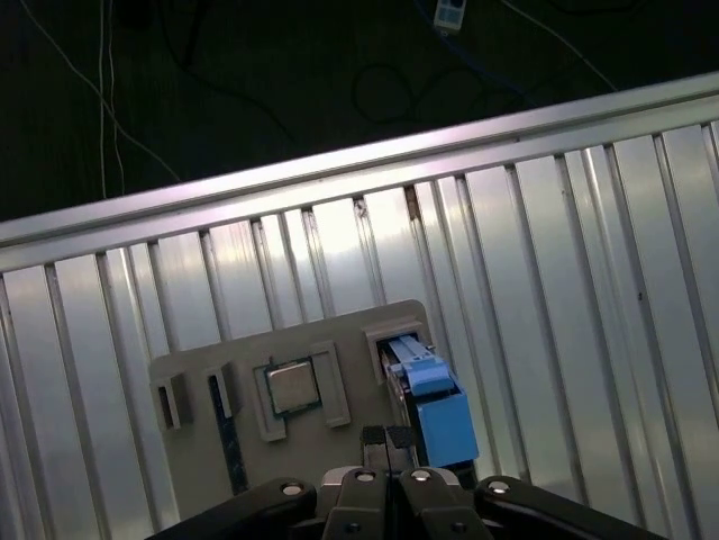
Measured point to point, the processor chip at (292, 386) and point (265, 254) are 0.10 m apart.
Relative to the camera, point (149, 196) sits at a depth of 0.34 m.
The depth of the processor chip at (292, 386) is 0.32 m.
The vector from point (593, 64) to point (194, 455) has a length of 1.37 m.
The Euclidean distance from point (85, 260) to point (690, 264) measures 0.47 m.
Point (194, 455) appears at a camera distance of 0.33 m.
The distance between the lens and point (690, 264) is 0.35 m.
